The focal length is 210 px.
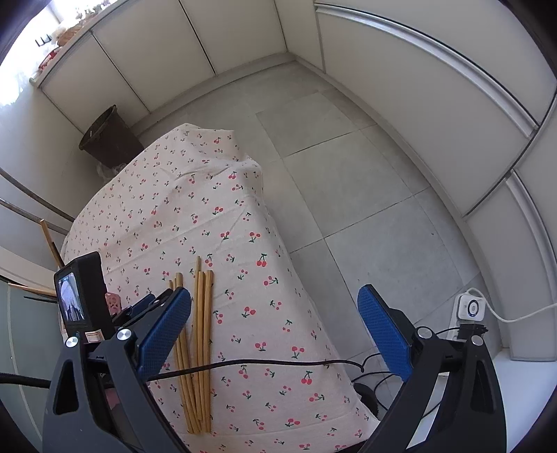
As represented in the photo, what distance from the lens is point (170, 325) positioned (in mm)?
82

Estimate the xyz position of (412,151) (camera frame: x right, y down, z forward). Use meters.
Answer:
(0.403, -0.231, 0.507)

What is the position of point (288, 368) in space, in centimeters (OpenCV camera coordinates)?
(1.6, 15.6, 20.8)

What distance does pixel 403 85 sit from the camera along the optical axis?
363 millimetres

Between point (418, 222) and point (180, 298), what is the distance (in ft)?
1.920

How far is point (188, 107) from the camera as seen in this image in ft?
3.150

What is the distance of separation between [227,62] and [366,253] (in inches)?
42.16

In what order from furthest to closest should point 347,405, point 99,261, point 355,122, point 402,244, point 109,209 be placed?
point 355,122
point 402,244
point 109,209
point 347,405
point 99,261

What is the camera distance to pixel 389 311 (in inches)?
3.15

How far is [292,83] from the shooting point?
835 millimetres

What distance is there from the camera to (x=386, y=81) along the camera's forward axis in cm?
41.2

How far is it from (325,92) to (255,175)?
2.203 feet

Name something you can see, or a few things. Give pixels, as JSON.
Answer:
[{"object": "white power adapter", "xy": [470, 308]}, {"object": "black cable", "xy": [260, 362]}]

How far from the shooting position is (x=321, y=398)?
18.4 centimetres

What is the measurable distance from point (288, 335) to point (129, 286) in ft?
0.908

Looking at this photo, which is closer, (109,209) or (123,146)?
(109,209)

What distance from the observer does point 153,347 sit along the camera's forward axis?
2.55 inches
